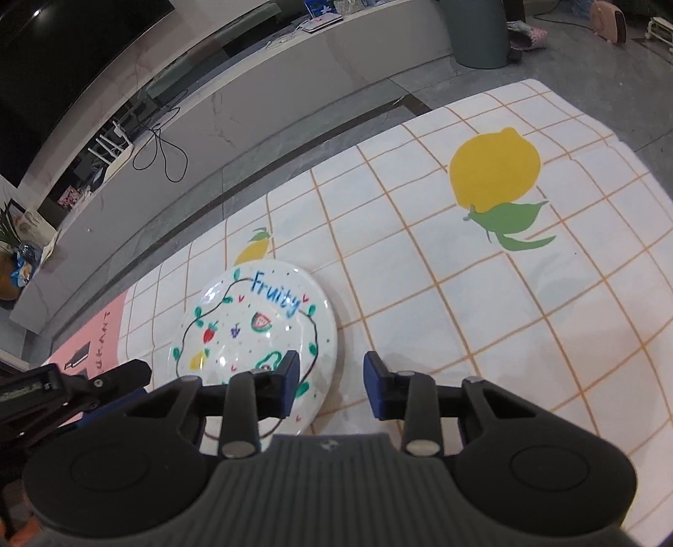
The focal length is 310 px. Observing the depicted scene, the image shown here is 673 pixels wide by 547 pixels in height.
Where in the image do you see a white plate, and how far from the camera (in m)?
(256,336), 0.204 m

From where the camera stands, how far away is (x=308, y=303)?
0.196 m

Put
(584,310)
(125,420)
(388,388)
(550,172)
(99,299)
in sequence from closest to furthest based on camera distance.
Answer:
1. (125,420)
2. (388,388)
3. (584,310)
4. (550,172)
5. (99,299)

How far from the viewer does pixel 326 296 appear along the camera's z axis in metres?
0.193

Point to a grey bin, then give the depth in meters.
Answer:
[480,33], 0.741 meters

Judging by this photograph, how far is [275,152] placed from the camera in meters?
1.059

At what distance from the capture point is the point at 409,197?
0.213 m

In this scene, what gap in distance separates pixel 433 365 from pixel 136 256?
1.361 meters

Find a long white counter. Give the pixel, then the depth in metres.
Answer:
[252,84], 0.938 metres

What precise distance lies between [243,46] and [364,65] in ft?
1.787

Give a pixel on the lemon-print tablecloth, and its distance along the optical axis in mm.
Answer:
(462, 294), 167 mm

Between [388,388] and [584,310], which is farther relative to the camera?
[584,310]

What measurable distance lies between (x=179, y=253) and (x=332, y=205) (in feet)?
0.572

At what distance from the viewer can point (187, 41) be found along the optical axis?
88.5 centimetres

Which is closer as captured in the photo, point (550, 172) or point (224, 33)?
point (550, 172)

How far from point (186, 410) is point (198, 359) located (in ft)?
0.539

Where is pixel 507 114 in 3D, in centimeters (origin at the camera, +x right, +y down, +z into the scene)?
(15.2, -14.7, 21.3)

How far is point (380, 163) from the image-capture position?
24.2cm

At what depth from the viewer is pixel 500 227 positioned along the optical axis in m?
0.174

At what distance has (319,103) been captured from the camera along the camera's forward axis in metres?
1.066

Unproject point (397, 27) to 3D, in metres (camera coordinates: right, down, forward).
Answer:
(0.242, -0.943, 0.856)
